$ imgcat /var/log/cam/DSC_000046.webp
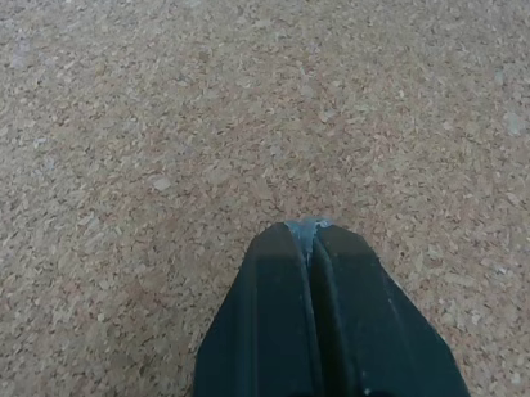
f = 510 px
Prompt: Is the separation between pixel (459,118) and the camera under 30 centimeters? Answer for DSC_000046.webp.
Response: yes

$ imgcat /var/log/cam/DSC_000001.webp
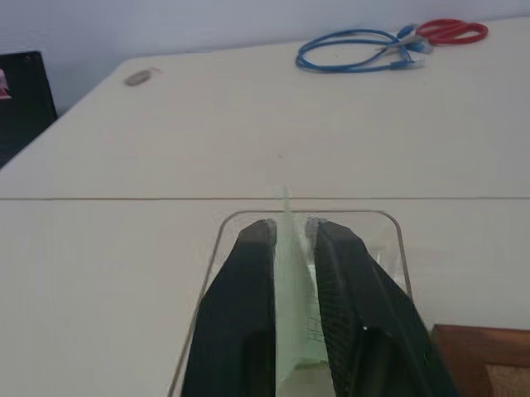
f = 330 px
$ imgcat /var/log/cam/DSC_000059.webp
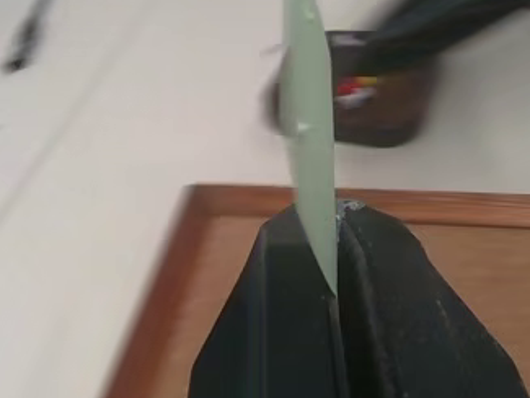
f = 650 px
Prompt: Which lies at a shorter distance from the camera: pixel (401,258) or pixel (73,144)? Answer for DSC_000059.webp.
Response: pixel (401,258)

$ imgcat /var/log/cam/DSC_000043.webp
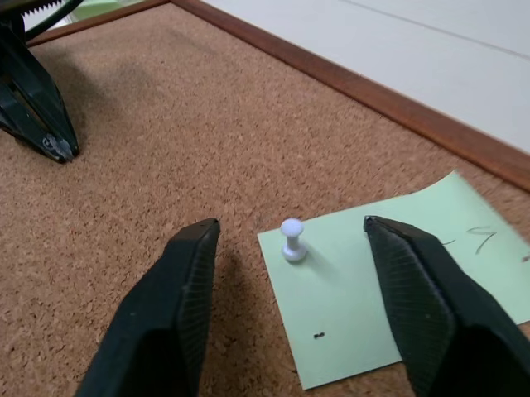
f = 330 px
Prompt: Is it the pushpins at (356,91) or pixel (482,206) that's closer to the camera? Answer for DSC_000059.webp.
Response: pixel (482,206)

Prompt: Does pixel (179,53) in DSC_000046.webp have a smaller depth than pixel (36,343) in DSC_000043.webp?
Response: no

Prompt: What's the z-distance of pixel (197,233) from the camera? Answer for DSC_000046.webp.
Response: about 10.9 centimeters

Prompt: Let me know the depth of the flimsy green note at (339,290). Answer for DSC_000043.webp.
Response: about 9.8 centimeters

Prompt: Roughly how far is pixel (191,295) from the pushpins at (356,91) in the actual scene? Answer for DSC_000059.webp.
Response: about 14.7 centimeters

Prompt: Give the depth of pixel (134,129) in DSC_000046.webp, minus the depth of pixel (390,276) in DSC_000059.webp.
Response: 5.2 centimeters

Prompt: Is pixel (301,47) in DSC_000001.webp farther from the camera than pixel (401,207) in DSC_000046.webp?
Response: yes

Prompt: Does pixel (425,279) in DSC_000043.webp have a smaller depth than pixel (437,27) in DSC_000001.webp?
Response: yes

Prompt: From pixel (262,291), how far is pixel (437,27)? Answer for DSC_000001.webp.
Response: about 60.8 centimeters

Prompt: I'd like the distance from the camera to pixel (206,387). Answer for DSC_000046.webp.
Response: about 6.6 centimeters

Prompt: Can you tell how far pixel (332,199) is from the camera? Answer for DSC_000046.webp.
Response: about 11.4 centimeters

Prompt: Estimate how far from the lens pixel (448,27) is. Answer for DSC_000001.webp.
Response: about 50.4 centimeters

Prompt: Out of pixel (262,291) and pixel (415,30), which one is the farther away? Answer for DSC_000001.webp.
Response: pixel (415,30)

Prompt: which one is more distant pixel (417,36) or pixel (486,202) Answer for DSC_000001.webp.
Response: pixel (417,36)

